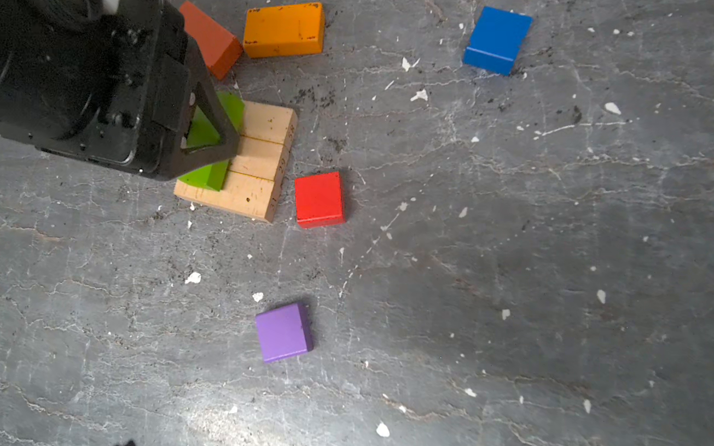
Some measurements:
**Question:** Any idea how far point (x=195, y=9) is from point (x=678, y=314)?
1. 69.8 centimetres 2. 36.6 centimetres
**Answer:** 2. 36.6 centimetres

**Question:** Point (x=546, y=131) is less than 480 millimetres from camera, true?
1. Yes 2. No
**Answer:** 1. Yes

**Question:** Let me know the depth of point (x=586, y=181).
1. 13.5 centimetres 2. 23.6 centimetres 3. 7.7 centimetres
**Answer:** 2. 23.6 centimetres

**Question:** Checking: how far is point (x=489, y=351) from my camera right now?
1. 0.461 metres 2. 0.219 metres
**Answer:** 2. 0.219 metres

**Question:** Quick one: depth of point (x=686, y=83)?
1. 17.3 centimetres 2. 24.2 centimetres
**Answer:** 2. 24.2 centimetres

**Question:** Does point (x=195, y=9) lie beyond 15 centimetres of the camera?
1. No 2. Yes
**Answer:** 2. Yes

